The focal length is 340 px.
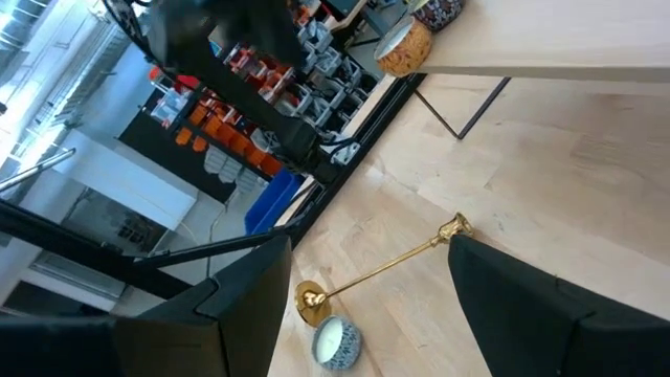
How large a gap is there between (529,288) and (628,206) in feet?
0.939

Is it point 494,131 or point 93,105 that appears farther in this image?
point 93,105

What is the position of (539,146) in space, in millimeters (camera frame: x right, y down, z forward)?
(226, -50, 374)

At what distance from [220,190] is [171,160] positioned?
2.337 feet

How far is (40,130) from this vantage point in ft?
12.444

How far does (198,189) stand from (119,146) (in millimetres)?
1110

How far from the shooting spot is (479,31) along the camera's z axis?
12.10 inches

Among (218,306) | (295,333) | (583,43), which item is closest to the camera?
(218,306)

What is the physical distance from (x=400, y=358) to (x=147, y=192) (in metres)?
5.047

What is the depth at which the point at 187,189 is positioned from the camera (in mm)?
4773

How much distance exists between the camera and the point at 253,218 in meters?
2.501

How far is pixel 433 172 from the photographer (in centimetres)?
49.1

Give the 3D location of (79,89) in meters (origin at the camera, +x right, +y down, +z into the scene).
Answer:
(-2.987, -1.176, 3.888)

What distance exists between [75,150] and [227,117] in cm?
318.3

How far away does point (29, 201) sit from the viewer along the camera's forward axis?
13.856ft

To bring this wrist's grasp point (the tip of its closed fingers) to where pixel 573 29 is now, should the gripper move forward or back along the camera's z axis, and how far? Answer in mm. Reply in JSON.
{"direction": "forward", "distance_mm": 110}

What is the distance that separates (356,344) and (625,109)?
1.215 ft

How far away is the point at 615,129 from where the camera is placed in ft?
1.043

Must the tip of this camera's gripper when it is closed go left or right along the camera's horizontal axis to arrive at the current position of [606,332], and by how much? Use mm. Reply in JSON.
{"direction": "right", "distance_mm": 31}

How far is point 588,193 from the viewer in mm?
304

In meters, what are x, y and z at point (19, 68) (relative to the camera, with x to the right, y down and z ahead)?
(-3.182, -1.227, 3.371)

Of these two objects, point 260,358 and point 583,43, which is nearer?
point 260,358

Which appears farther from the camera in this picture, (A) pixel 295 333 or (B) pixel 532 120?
(A) pixel 295 333

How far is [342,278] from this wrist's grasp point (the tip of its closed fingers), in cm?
42.2

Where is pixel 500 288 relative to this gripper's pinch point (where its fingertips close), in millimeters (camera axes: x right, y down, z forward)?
(27, 4, -33)

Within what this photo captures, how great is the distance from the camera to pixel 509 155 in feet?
1.308

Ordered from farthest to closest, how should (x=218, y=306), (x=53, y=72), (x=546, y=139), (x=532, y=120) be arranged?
1. (x=53, y=72)
2. (x=532, y=120)
3. (x=546, y=139)
4. (x=218, y=306)
